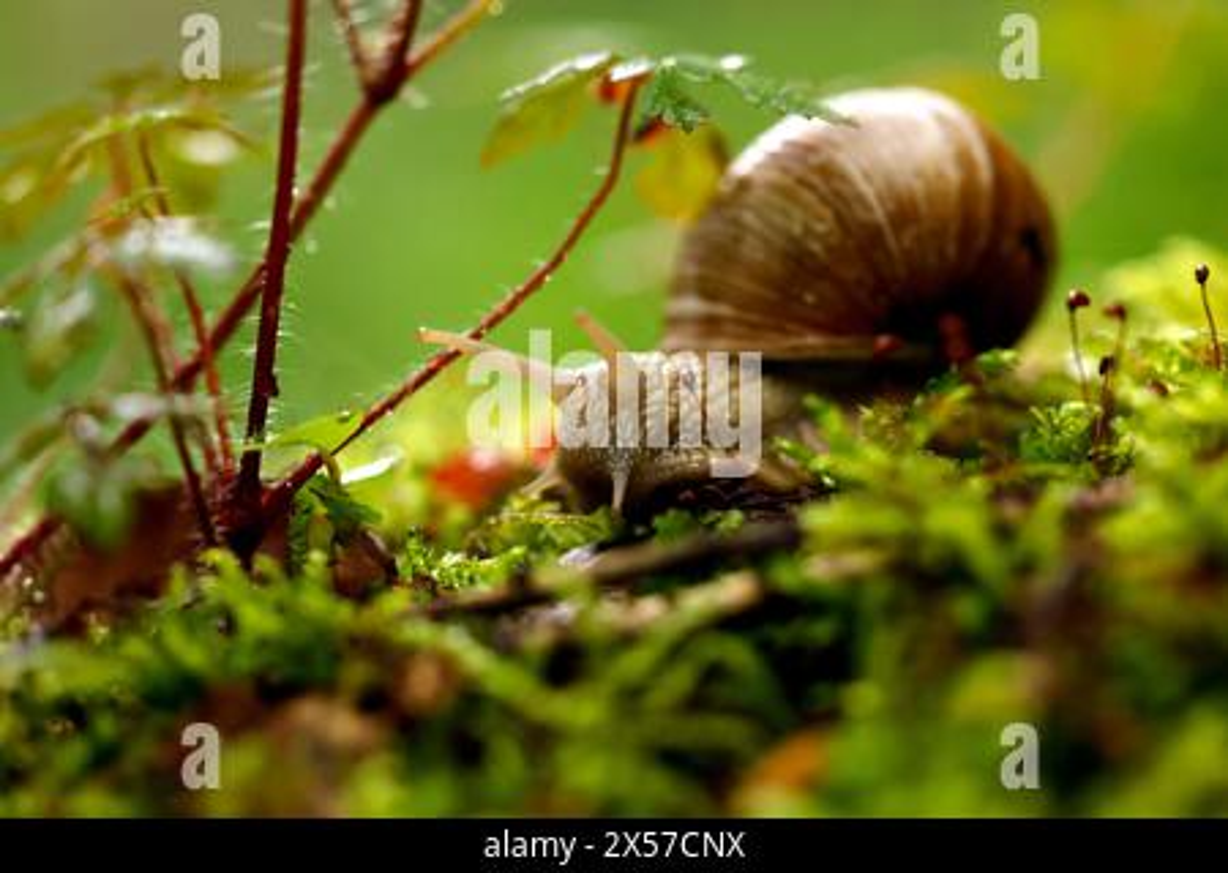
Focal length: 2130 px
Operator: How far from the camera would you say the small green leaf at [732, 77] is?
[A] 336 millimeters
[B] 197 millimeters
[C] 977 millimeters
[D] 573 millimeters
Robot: B
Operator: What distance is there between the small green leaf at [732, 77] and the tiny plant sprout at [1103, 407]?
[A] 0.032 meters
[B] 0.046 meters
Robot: B
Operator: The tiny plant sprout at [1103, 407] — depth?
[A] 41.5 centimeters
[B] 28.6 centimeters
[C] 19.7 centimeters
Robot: C
